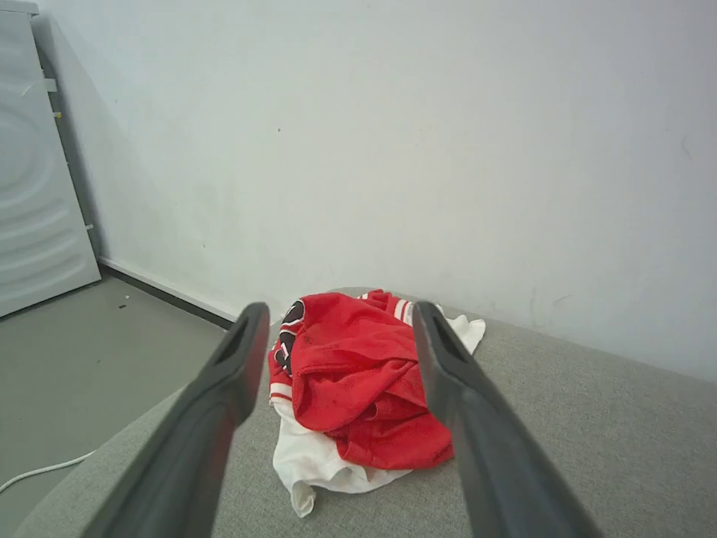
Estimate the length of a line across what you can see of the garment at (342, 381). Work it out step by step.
Physical size: about 19.4 cm
Opposite edges: (319, 293), (372, 490)
Size in the image = sqrt((372 - 319)^2 + (490 - 293)^2) = 204 px
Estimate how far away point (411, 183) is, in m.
0.641
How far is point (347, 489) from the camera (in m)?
0.268
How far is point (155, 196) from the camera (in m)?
1.126
